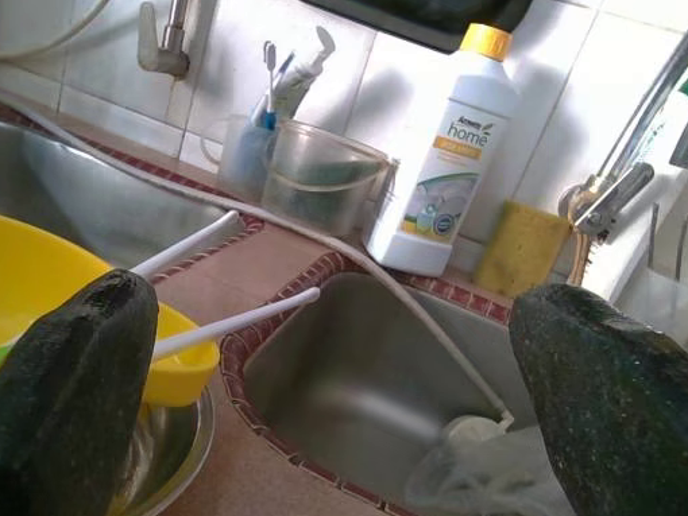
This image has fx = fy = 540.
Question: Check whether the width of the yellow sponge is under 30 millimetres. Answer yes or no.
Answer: No

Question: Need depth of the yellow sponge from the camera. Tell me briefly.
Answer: Around 543 millimetres.

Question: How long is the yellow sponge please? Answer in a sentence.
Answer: It measures roughly 91 millimetres.

